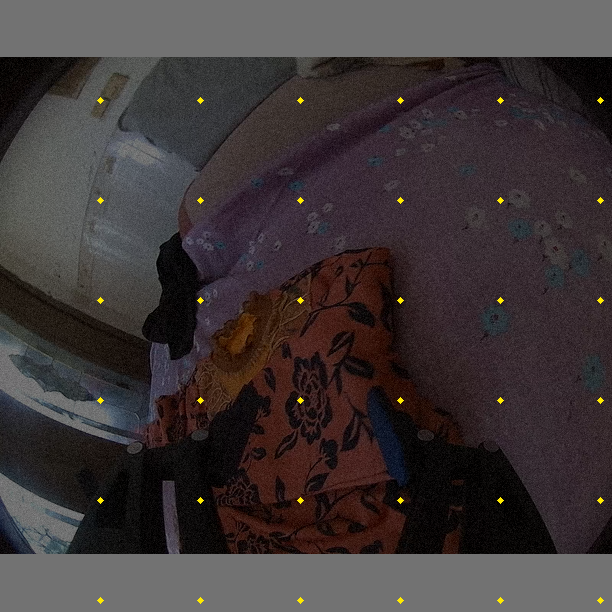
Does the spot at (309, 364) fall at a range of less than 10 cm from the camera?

Nope.

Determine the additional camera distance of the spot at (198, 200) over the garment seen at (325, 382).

25.5 cm.

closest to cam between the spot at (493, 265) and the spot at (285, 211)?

The spot at (493, 265).

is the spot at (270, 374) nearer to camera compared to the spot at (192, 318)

Yep.

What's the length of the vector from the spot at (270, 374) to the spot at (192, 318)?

36.6 cm.

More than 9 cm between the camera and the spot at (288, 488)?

Yep.

